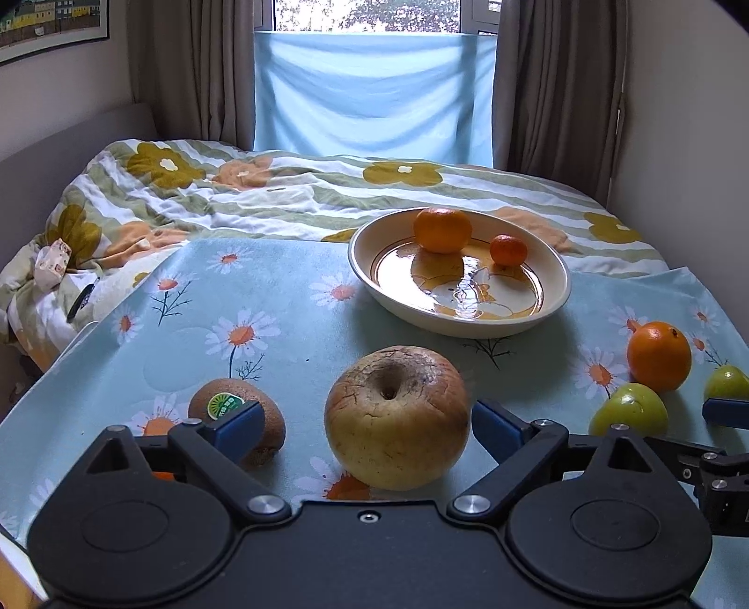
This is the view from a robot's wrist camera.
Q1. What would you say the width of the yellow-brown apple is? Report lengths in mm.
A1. 67

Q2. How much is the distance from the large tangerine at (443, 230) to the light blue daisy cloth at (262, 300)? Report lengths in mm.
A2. 179

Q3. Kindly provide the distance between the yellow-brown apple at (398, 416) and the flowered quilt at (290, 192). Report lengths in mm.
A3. 971

